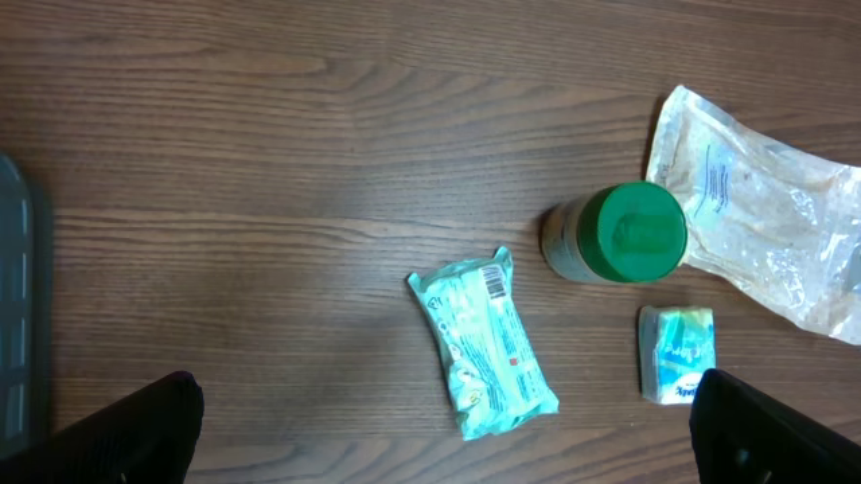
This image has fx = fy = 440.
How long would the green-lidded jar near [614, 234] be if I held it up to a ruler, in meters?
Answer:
Somewhere around 0.097 m.
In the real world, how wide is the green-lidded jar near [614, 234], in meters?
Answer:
My estimate is 0.060 m.
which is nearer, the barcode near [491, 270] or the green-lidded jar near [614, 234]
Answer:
That would be the green-lidded jar.
